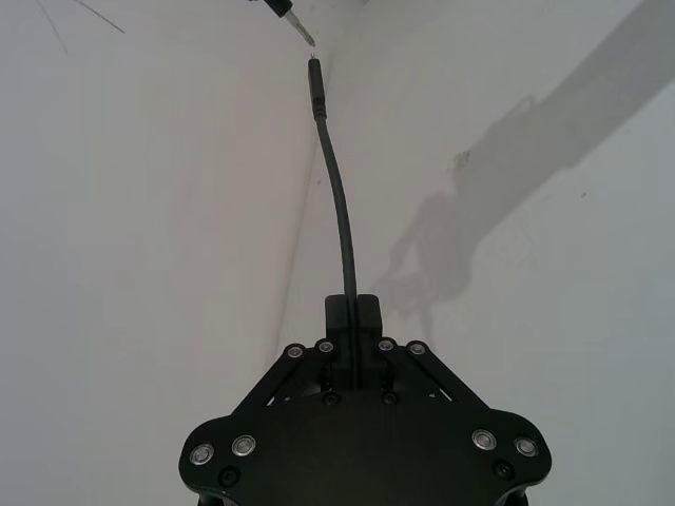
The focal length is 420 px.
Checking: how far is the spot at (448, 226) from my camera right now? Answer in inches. 16.0 inches.
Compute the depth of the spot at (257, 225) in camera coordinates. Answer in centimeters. 69.7 centimeters.
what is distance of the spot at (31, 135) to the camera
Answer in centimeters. 52.3 centimeters.
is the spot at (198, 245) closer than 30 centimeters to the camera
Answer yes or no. No.
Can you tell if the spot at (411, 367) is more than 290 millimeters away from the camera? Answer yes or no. No.
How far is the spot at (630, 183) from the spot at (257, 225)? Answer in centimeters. 53.6 centimeters.
